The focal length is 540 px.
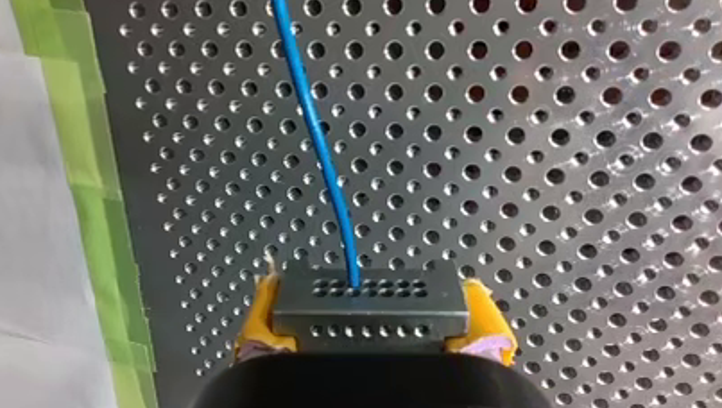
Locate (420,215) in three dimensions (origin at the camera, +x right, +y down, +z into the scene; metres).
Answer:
(0.033, 0.006, 0.298)

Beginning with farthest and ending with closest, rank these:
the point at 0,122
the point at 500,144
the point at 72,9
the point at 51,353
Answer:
the point at 51,353 > the point at 0,122 > the point at 72,9 > the point at 500,144

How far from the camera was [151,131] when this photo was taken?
32.3cm

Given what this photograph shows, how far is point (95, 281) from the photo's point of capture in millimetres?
391

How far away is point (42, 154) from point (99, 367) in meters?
0.181

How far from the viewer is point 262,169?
31.3 centimetres

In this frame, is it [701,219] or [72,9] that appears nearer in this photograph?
[701,219]

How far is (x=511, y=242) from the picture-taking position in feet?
0.959

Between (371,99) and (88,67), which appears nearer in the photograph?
(371,99)

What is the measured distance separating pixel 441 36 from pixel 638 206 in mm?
126

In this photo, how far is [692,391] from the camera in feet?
0.971

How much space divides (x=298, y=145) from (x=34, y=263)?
0.250 meters

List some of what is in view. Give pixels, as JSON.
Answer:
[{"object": "connector", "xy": [369, 299]}]

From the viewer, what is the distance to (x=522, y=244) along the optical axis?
288 mm

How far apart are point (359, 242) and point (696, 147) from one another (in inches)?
6.90

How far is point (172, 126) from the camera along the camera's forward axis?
1.041ft

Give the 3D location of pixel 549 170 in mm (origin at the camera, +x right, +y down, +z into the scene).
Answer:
(95, -17, 272)

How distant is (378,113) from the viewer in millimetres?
283
